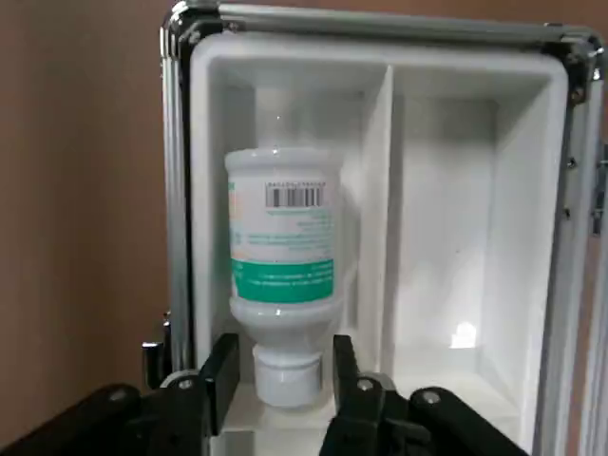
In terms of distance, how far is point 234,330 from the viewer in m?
0.155

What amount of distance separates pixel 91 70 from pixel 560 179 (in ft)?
0.854

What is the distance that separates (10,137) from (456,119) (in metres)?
0.259

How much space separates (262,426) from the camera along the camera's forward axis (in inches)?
5.76

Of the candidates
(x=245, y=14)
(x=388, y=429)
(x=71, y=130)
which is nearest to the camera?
(x=388, y=429)

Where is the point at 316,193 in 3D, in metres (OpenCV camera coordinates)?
(0.004, -0.014, 0.127)

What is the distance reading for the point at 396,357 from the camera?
18.4cm

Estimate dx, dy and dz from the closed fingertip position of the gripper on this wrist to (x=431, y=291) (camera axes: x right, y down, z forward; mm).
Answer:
(70, -22, 25)

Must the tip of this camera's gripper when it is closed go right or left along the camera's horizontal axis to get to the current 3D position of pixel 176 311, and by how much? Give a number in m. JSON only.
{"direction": "left", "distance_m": 0.038}

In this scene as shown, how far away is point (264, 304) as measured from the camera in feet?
0.430

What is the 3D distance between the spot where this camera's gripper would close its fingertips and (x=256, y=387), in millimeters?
18

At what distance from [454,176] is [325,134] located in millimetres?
65

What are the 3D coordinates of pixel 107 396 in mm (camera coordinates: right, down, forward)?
(-54, 45, 100)

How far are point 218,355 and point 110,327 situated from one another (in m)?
0.156

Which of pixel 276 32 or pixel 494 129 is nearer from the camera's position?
pixel 276 32

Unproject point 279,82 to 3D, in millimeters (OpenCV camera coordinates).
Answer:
(-10, -60, 147)

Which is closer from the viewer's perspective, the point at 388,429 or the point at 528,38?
the point at 388,429

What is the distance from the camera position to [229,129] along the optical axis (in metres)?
0.150

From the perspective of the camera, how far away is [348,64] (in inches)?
5.22

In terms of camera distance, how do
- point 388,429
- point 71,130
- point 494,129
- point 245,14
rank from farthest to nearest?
point 71,130 → point 494,129 → point 245,14 → point 388,429

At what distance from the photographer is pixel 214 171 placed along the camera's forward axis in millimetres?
133

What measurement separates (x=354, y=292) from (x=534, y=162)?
0.095 metres

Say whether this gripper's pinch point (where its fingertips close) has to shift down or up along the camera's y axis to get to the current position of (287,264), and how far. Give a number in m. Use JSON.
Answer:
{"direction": "up", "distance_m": 0.040}

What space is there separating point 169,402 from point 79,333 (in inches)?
7.37

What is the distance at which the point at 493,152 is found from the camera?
17.4 cm

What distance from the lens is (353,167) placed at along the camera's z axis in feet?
0.550

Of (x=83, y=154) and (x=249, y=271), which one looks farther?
(x=83, y=154)
